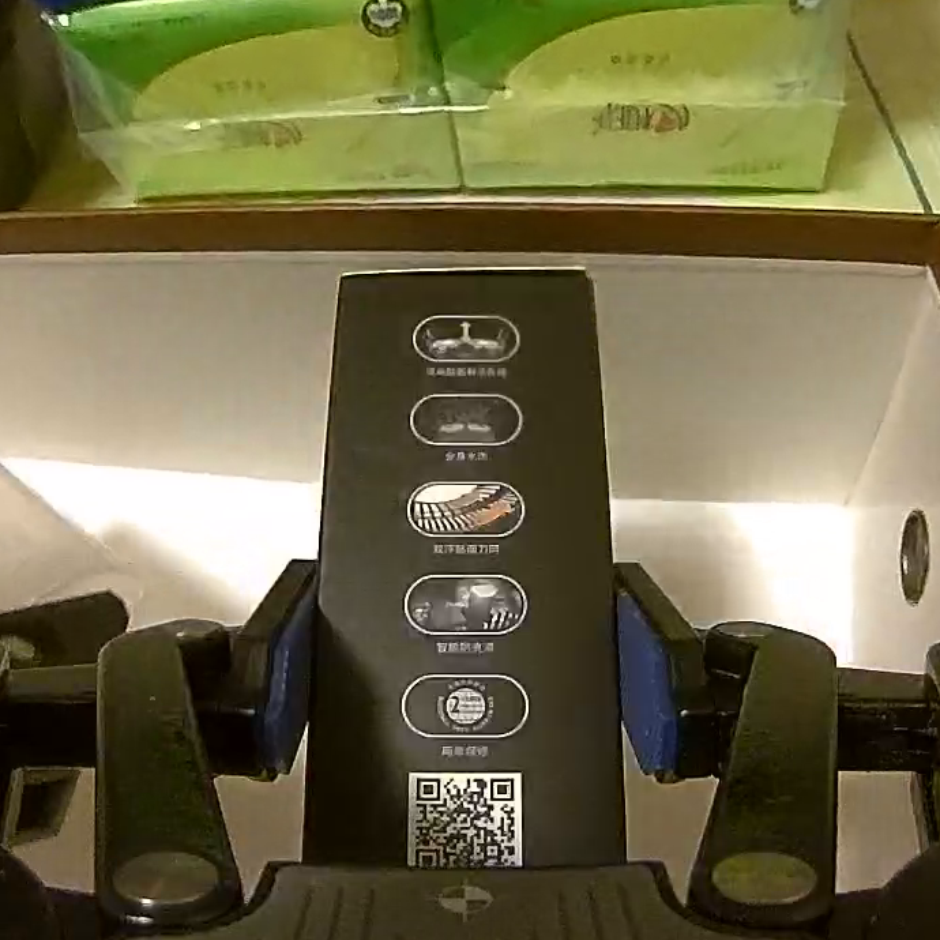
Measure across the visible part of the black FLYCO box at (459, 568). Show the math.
Actual size ~ 3.7 cm
Endpoints: (320, 568), (611, 568)
Size in the image = 611 - 320 = 291 px
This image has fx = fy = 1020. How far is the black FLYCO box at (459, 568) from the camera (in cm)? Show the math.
Depth = focal length * actual size / size in the image = 1020 * 3.7 / 291 = 13.0 cm
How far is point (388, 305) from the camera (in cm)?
14.9
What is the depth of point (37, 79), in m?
0.368
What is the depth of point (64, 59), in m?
0.324
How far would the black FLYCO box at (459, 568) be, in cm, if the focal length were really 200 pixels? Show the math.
Depth = focal length * actual size / size in the image = 200 * 3.7 / 291 = 2.5 cm
